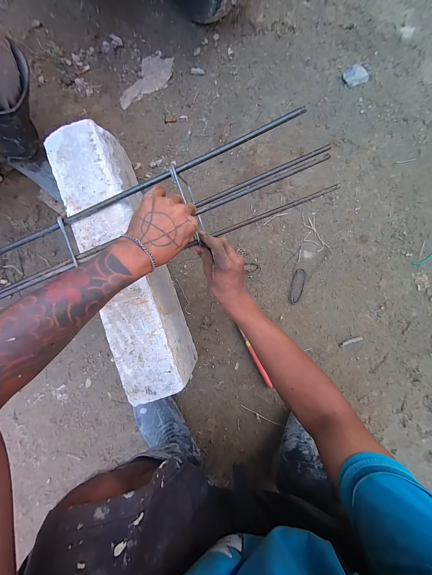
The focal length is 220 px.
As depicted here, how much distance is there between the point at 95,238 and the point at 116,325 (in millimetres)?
156

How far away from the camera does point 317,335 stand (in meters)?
0.537

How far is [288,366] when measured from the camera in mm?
321

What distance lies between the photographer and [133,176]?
0.569 metres

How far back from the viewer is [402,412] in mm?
509

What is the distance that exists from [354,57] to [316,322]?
670 mm

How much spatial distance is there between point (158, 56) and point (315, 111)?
0.479 metres

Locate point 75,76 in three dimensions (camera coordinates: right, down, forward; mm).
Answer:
(-421, -635, 657)

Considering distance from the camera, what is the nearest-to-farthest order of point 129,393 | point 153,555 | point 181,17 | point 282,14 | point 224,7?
1. point 153,555
2. point 129,393
3. point 224,7
4. point 282,14
5. point 181,17

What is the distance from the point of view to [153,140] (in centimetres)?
61.4

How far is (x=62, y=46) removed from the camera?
2.190 ft

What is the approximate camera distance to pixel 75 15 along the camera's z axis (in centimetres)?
66.5

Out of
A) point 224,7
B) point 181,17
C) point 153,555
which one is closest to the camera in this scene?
point 153,555

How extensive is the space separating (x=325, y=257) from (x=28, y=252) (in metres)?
0.810

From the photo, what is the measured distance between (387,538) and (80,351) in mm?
655

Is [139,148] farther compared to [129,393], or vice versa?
[139,148]

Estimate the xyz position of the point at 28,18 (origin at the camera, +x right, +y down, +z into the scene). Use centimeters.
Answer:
(-58.4, -83.8, 67.9)

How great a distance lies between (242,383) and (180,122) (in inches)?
28.27

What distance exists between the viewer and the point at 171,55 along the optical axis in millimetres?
624

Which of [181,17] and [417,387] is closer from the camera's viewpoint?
[417,387]

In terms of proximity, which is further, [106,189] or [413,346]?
[413,346]

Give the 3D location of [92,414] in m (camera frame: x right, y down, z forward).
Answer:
(-0.325, 0.333, 0.574)

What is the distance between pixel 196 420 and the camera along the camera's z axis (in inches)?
21.61
